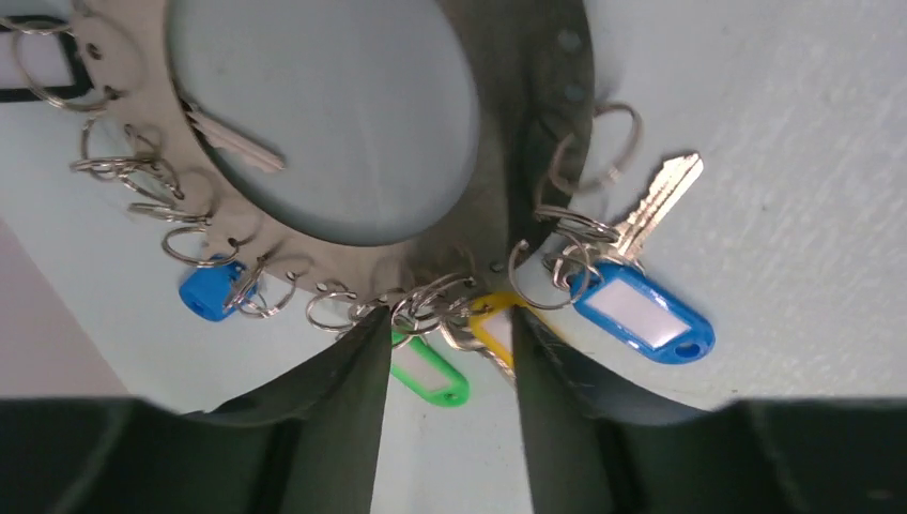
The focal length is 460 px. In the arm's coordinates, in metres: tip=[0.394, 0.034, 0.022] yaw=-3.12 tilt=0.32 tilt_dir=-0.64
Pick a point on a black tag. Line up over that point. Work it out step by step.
Black tag: pixel (26, 94)
Going straight down, the gripper lands at: (453, 313)
Error right in the image ≈ -0.142 m
Error up in the image ≈ 0.059 m
Image right, in the arm's axes = (cos(yaw), sin(yaw)) = (cos(-3.12), sin(-3.12)) = (-1.000, -0.022)
Image up, in the arm's axes = (-sin(yaw), cos(yaw)) = (0.022, -1.000)
Move = error right × image right + error up × image up = -0.142 × (-1.000, -0.022) + 0.059 × (0.022, -1.000) = (0.143, -0.056) m
Target = tip + move = (0.394, 0.034) + (0.143, -0.056) = (0.537, -0.022) m
Length of the move = √(0.143² + (-0.056)²) = 0.154 m
Lined up to begin with (within 0.02 m)? 0.154 ≥ 0.02, so no
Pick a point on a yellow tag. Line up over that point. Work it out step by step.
Yellow tag: pixel (495, 327)
Going straight down, the gripper lands at: (453, 313)
Error right in the image ≈ 0.014 m
Error up in the image ≈ -0.005 m
Image right, in the arm's axes = (cos(yaw), sin(yaw)) = (cos(-3.12), sin(-3.12)) = (-1.000, -0.022)
Image up, in the arm's axes = (-sin(yaw), cos(yaw)) = (0.022, -1.000)
Move = error right × image right + error up × image up = 0.014 × (-1.000, -0.022) + (-0.005) × (0.022, -1.000) = (-0.014, 0.005) m
Target = tip + move = (0.394, 0.034) + (-0.014, 0.005) = (0.380, 0.039) m
Length of the move = √((-0.014)² + 0.005²) = 0.015 m
Lined up to begin with (within 0.02 m)? 0.015 < 0.02, so yes
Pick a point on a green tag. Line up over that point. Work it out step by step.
Green tag: pixel (433, 377)
Going straight down, the gripper lands at: (453, 313)
Error right in the image ≈ -0.010 m
Error up in the image ≈ -0.045 m
Image right, in the arm's axes = (cos(yaw), sin(yaw)) = (cos(-3.12), sin(-3.12)) = (-1.000, -0.022)
Image up, in the arm's axes = (-sin(yaw), cos(yaw)) = (0.022, -1.000)
Move = error right × image right + error up × image up = -0.010 × (-1.000, -0.022) + (-0.045) × (0.022, -1.000) = (0.009, 0.045) m
Target = tip + move = (0.394, 0.034) + (0.009, 0.045) = (0.403, 0.079) m
Length of the move = √(0.009² + 0.045²) = 0.046 m
Lined up to begin with (within 0.02 m)? 0.046 ≥ 0.02, so no
